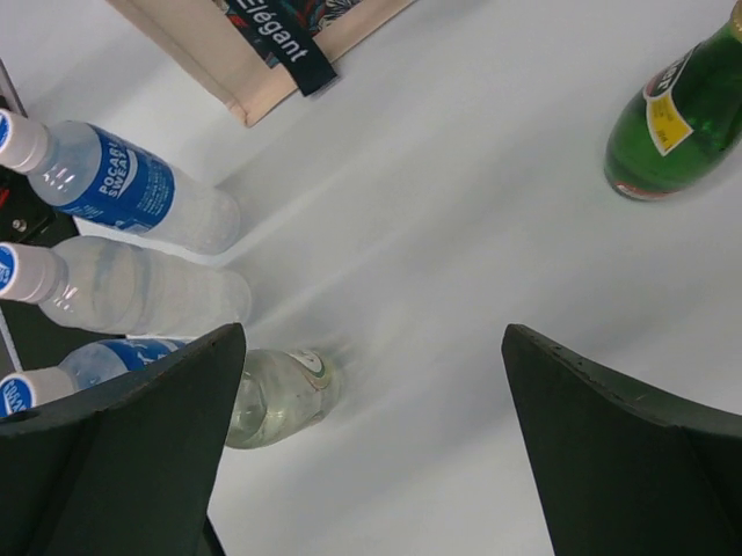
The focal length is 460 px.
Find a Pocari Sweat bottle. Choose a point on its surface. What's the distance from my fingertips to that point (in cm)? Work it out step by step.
Where the fingertips would meet: pixel (372, 332), depth ≈ 14.9 cm
Pocari Sweat bottle: pixel (86, 173), depth ≈ 28.2 cm
Forward = object depth − fingertip depth = 28.2 − 14.9 = 13.3 cm
Right of the fingertips ≈ -18.1 cm
Down from the fingertips ≈ -8.4 cm
Straight-line distance = √(forward² + right² + down²) = √(13.3² + (-18.1)² + (-8.4)²) = 24.0 cm
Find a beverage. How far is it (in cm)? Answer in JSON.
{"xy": [96, 284], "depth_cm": 27.0}
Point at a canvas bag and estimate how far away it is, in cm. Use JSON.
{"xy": [220, 41], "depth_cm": 38.1}
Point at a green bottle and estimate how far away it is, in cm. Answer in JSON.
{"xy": [678, 127], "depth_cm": 24.6}
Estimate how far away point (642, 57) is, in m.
0.36
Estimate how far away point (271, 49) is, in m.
0.39
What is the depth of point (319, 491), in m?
0.38
